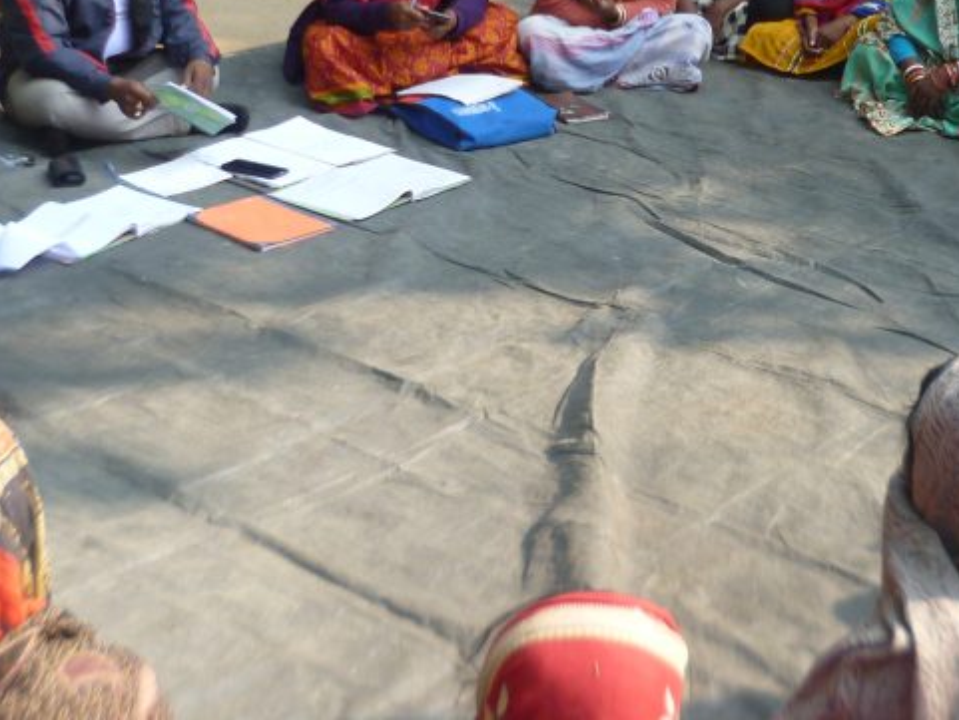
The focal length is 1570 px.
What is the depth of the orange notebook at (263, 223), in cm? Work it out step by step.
Opposite edges: (193, 218), (333, 227)
Physical size: about 36.9 cm
Size in pixels = sqrt((333 - 193)^2 + (227 - 218)^2) = 140 px
Depth = focal length * physical size / size in pixels = 1570 * 36.9 / 140 = 413.8 cm
